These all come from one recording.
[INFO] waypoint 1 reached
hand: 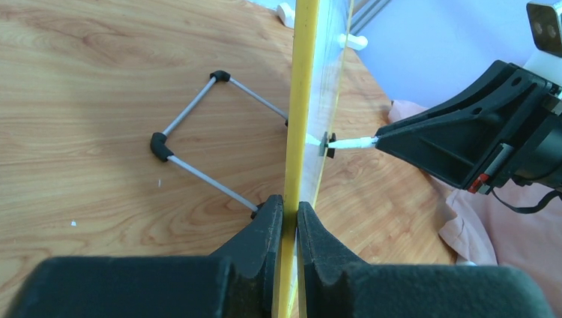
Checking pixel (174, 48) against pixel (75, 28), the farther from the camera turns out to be pixel (174, 48).
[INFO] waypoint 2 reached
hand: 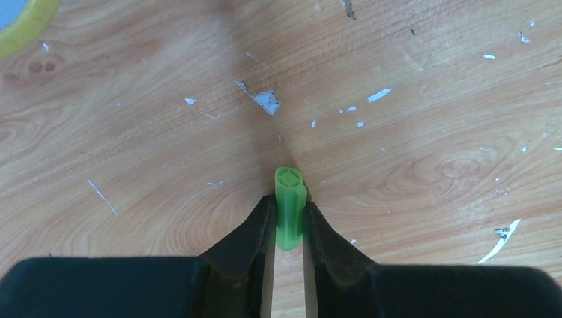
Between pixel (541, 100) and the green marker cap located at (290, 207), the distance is 104 mm.
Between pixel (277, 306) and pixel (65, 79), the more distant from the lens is pixel (277, 306).
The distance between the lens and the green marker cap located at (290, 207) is 142 mm.
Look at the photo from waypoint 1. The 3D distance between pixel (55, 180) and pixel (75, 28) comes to 148 mm.
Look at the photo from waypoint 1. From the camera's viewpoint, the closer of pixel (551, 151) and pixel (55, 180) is pixel (55, 180).
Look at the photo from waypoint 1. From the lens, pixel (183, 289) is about 32 mm away.
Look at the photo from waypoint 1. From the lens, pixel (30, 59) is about 231 mm away.
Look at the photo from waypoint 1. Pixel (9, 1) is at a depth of 247 mm.
